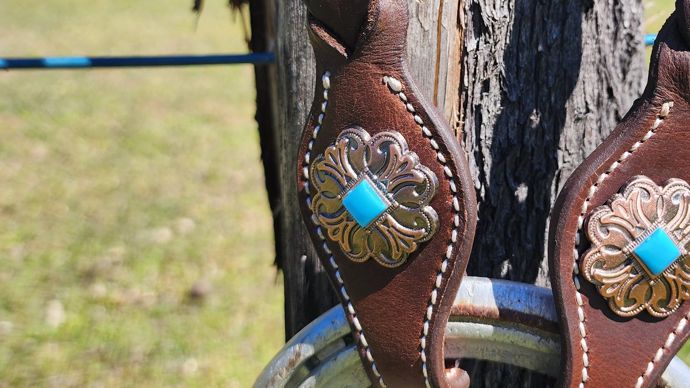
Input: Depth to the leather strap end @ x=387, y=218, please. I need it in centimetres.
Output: The scene depth at the leather strap end @ x=387, y=218 is 24.3 centimetres.
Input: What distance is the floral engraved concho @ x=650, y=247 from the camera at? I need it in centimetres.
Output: The camera sees the floral engraved concho @ x=650, y=247 at a depth of 24.4 centimetres.
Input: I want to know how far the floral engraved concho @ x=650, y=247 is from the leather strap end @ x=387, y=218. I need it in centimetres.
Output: distance from the floral engraved concho @ x=650, y=247 to the leather strap end @ x=387, y=218 is roughly 6.3 centimetres
